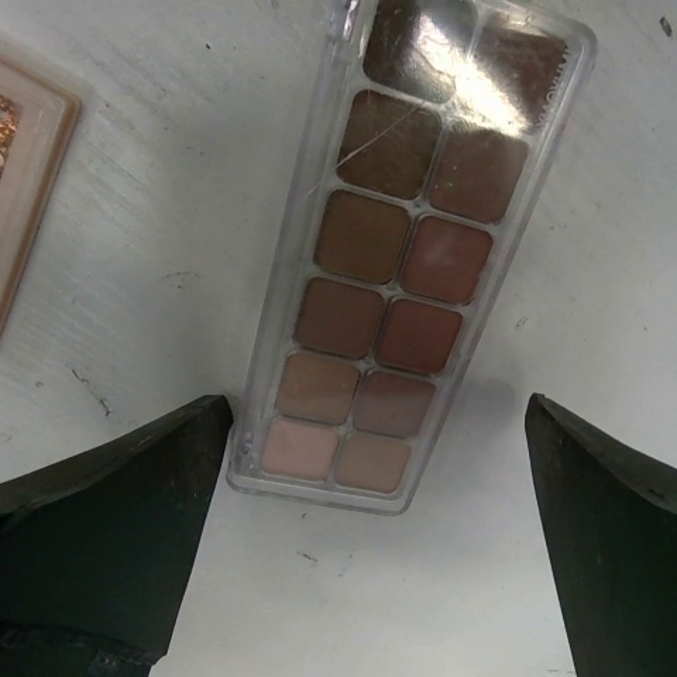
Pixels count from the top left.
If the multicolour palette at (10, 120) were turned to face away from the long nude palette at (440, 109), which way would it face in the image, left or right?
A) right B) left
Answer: B)
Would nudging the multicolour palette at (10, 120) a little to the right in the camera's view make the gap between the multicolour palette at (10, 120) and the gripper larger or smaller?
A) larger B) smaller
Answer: B)
